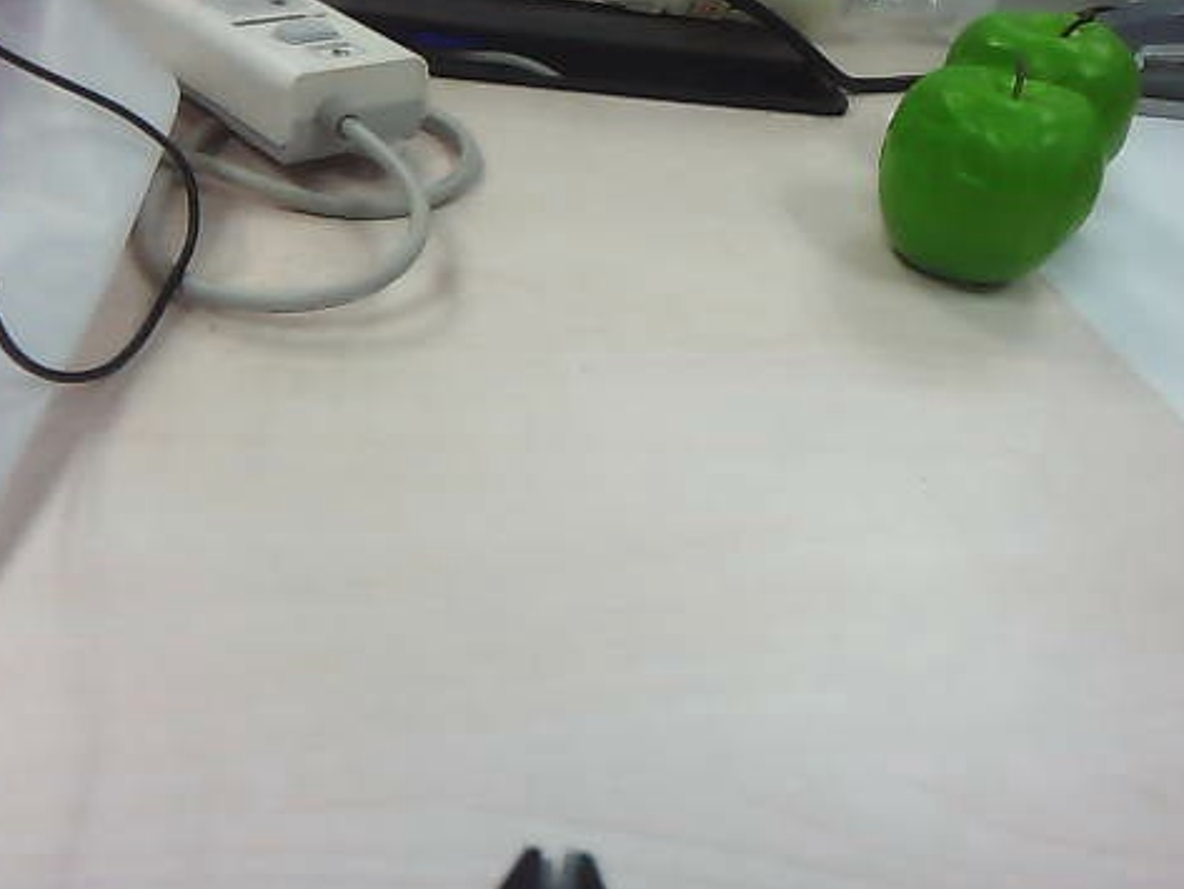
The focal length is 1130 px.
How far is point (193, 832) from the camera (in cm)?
21.5
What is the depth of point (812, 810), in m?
0.242
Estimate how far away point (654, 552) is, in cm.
29.3
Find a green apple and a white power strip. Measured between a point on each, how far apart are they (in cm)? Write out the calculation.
Green apple: at (992, 151), depth ~ 38.9 cm
White power strip: at (254, 48), depth ~ 38.7 cm
Gap across the image ~ 25.3 cm
Depth gap = 38.9 - 38.7 = 0.2 cm
Distance = sqrt(gap across the image**2 + depth gap**2) = sqrt(25.3**2 + 0.2**2) = 25.3 cm
